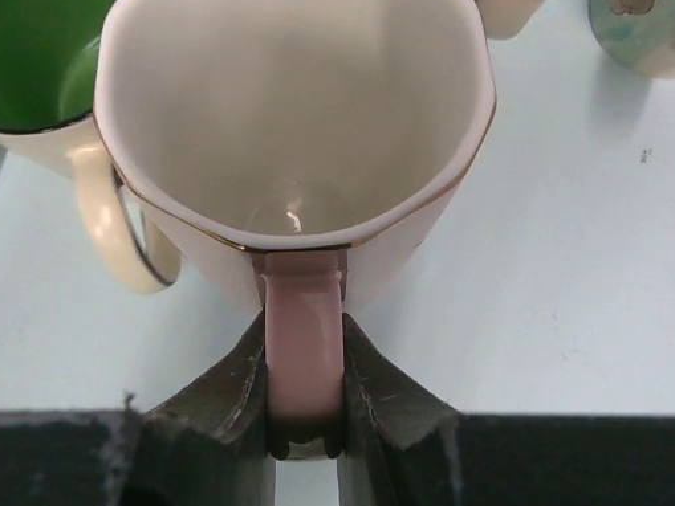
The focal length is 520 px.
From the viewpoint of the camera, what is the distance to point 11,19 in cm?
21.1

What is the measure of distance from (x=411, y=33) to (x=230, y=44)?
4.7cm

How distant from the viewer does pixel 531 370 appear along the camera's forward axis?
0.254 m

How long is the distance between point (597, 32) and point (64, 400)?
33.0 centimetres

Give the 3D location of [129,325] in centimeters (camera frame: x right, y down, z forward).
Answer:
(-10.7, 3.7, 26.0)

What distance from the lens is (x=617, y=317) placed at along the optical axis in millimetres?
256

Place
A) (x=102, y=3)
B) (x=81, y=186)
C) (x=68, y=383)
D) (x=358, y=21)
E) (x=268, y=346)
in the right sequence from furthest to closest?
(x=68, y=383) > (x=102, y=3) > (x=81, y=186) > (x=358, y=21) > (x=268, y=346)

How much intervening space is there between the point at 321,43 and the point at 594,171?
0.181 m

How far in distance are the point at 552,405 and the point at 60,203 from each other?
0.270 meters

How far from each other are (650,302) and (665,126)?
0.089 m

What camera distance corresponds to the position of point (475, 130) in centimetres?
10.7

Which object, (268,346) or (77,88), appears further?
(77,88)

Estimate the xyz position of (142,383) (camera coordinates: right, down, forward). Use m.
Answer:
(-0.099, 0.066, 0.256)

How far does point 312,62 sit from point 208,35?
3.1cm

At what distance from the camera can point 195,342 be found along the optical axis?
25.8cm

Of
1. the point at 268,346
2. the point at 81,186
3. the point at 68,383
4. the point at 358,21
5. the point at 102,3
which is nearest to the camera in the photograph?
the point at 268,346

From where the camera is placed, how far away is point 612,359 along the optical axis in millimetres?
254

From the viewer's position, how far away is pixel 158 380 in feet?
0.840

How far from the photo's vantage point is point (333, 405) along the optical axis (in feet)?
0.327

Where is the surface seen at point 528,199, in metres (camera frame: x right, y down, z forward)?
(0.095, -0.027, 0.264)

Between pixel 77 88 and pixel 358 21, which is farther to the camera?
pixel 77 88

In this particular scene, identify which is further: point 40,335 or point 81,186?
point 40,335

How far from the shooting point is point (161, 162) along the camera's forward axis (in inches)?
4.88
